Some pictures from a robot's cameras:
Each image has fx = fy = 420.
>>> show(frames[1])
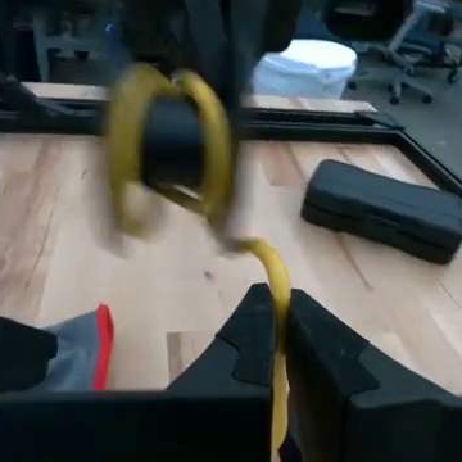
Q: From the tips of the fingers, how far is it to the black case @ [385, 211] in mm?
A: 317 mm.
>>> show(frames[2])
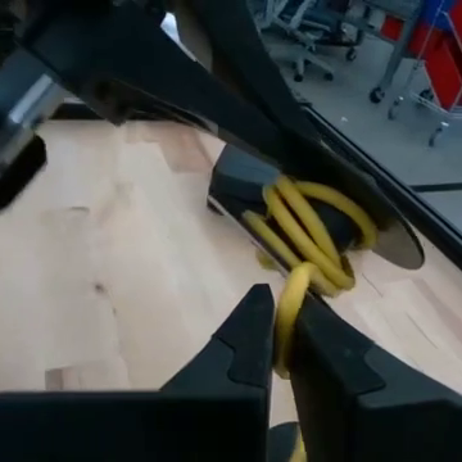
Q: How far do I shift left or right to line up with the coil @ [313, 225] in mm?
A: 12 mm to the right.
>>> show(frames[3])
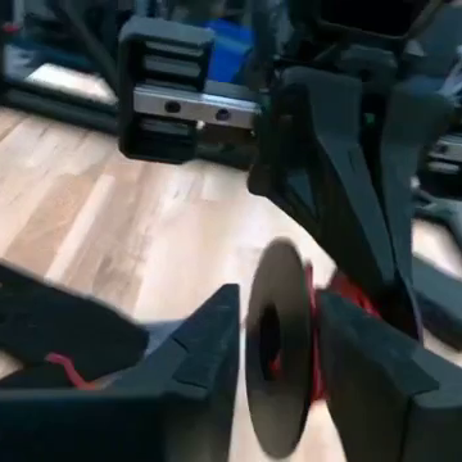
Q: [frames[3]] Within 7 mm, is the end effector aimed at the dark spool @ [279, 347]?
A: No.
